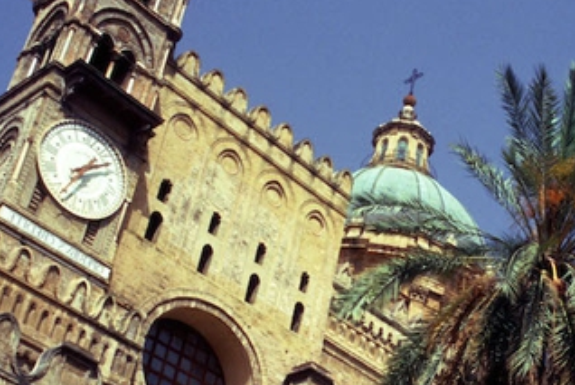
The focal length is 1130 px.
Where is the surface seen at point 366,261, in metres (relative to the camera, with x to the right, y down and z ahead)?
(3.06, 2.68, 43.91)

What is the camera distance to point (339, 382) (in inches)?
1287

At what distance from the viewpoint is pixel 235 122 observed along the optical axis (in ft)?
108

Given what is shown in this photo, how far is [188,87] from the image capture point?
3216 centimetres

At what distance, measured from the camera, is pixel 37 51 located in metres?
30.7

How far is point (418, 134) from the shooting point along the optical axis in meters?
60.0

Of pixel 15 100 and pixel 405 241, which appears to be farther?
pixel 405 241

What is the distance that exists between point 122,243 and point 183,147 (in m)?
3.89

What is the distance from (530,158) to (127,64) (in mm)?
15870

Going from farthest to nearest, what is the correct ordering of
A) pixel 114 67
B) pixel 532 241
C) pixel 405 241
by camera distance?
pixel 405 241 > pixel 114 67 > pixel 532 241

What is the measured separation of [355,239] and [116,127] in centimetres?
1649

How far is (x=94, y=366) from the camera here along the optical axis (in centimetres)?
1775

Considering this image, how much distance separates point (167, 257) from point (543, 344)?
1563 centimetres

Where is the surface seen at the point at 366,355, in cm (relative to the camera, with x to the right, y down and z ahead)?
(238, 495, 3409)

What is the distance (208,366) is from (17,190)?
723 centimetres

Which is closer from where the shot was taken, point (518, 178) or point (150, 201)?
point (518, 178)

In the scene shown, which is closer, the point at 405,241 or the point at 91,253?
the point at 91,253

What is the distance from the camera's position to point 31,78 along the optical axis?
95.4 feet

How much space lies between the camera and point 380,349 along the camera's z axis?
34521 mm

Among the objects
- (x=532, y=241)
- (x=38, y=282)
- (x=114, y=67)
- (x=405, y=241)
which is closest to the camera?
(x=532, y=241)

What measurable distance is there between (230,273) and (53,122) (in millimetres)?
6183

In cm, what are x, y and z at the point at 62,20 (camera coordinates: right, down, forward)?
(-577, -440, 3044)

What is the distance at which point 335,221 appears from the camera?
34.2m
